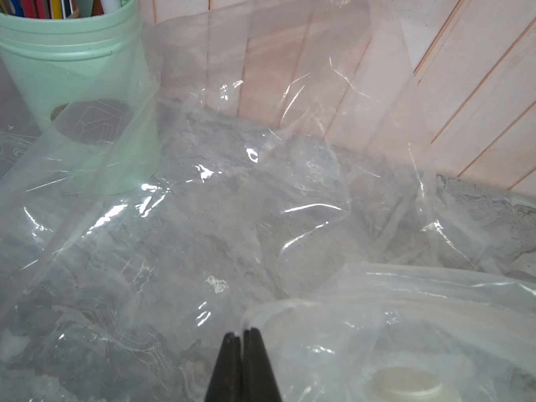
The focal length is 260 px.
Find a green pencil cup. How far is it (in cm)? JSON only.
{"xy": [54, 54], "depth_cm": 17.0}
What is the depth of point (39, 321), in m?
0.200
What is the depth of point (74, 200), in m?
0.261
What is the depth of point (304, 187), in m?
0.309
